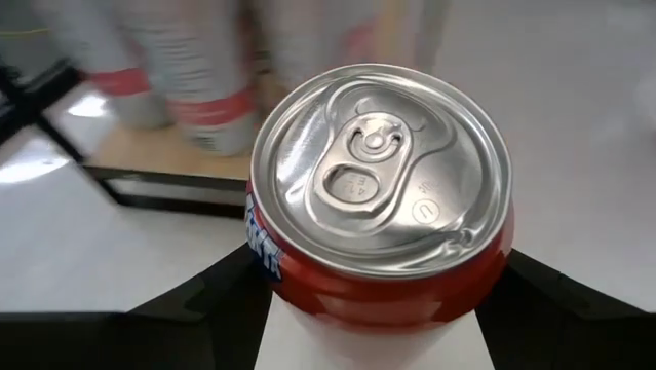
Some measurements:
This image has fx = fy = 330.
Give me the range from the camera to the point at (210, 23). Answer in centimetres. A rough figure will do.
14 centimeters
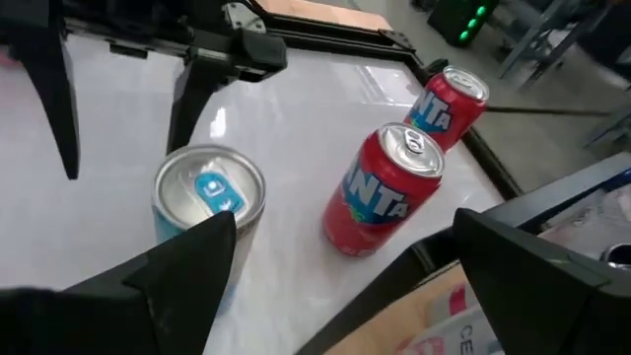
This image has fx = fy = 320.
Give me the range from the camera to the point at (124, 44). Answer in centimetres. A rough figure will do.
18 centimeters
